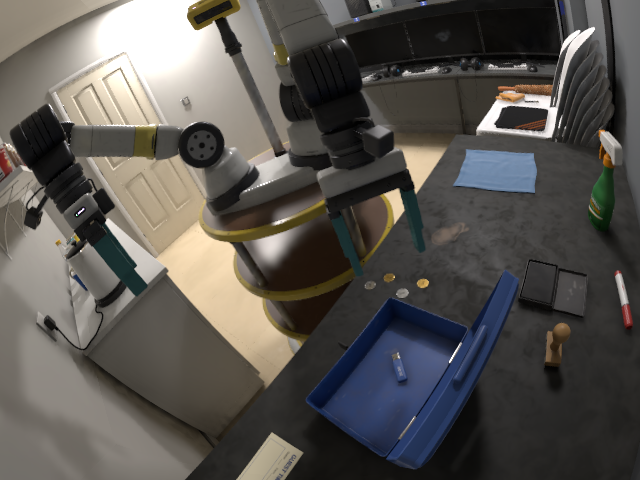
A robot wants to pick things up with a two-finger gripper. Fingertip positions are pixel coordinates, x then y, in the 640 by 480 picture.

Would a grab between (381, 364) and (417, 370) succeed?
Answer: No

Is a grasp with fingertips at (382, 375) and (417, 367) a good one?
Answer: Yes

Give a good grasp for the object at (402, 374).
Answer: [[387, 371], [410, 364]]

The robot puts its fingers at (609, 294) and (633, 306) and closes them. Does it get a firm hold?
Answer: Yes

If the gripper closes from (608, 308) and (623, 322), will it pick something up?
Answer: No

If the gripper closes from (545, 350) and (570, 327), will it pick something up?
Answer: Yes

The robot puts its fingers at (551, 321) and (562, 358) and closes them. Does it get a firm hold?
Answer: Yes

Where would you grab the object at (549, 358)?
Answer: [[544, 336], [571, 338]]

